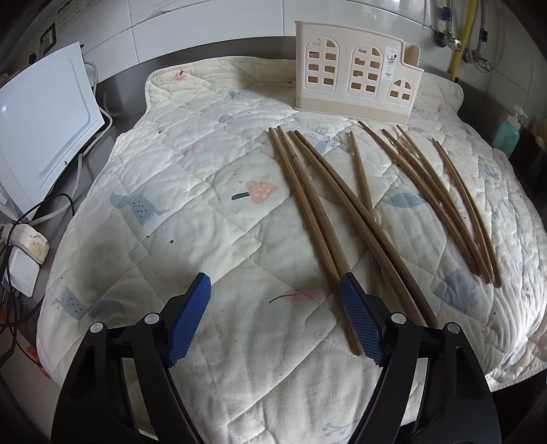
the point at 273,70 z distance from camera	33.2 cm
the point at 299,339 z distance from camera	10.7 cm
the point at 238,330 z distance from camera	11.0 cm
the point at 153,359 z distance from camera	4.7 cm
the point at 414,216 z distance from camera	15.8 cm
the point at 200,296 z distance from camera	9.6 cm
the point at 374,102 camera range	24.9 cm
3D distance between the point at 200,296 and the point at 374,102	31.8 cm
